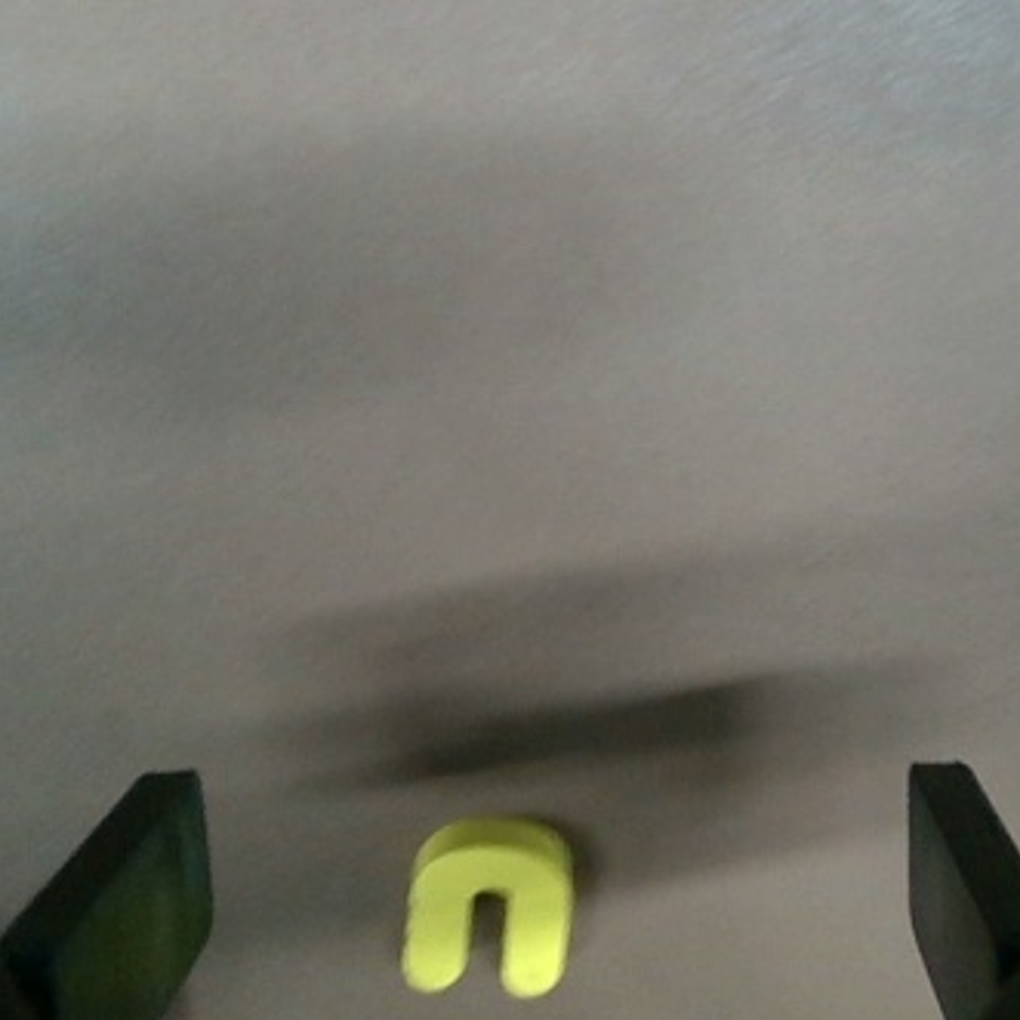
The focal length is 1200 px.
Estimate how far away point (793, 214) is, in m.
0.165
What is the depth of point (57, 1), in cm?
15.3
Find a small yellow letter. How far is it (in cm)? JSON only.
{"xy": [513, 861], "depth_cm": 17.4}
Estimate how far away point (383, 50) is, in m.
0.157
